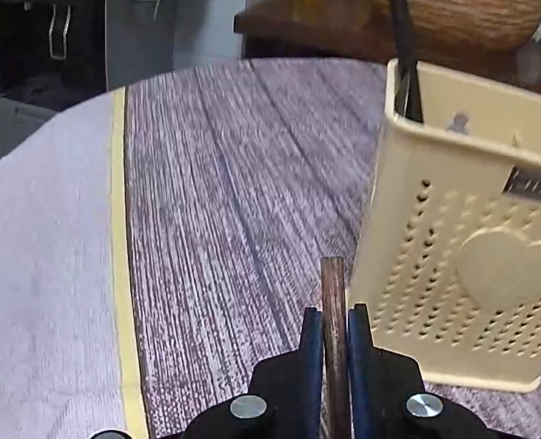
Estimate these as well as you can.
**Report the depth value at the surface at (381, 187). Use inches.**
6.6 in.

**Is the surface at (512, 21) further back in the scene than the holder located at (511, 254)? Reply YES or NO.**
YES.

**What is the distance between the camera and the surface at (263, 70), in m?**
0.557 m.

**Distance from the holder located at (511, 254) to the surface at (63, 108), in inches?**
32.3 in.

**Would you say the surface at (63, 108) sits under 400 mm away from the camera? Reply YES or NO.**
NO.

